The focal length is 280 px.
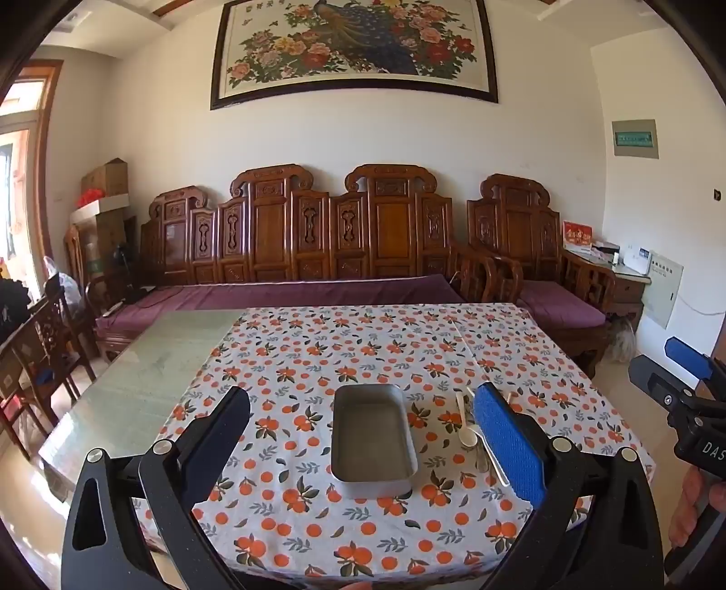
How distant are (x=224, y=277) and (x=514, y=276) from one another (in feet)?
5.15

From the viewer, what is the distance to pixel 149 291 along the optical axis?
4.682ft

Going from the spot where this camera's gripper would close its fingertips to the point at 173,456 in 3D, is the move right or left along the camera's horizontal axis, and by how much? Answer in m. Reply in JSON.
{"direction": "left", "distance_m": 0.056}

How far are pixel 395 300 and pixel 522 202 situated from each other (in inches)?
42.53

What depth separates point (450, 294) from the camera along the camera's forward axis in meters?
1.31

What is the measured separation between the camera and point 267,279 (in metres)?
1.56

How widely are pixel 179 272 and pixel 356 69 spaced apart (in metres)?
1.70

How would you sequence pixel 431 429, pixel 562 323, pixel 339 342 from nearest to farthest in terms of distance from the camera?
pixel 431 429
pixel 339 342
pixel 562 323

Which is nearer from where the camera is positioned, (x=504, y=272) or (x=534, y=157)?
(x=504, y=272)

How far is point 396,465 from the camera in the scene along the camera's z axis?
39.4 cm

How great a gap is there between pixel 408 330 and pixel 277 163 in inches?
50.78

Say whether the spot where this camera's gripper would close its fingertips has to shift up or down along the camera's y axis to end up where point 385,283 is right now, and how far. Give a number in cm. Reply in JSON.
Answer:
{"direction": "up", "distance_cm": 16.5}

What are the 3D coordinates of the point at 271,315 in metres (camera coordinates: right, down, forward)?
(-0.303, 0.023, 0.890)

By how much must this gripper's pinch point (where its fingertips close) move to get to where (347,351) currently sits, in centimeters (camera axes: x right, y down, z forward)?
(-3.7, 7.3, 57.1)

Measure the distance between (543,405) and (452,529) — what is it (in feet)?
1.13

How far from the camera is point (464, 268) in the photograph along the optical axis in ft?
4.22

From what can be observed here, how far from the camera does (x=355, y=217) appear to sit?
1.50m

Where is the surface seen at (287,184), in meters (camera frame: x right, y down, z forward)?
(-0.431, -0.715, 1.448)

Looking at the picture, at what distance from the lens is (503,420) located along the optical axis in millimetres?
88

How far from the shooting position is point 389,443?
0.44 meters

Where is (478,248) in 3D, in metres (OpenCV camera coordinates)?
(0.605, -0.313, 1.349)

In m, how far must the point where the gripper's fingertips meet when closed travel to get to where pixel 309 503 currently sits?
0.33

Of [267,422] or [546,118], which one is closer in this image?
[267,422]

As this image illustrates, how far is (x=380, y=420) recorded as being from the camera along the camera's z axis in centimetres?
48.3

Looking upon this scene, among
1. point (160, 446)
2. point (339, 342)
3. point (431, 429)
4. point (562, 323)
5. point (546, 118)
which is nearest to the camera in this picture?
point (160, 446)

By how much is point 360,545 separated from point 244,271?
156.2 cm
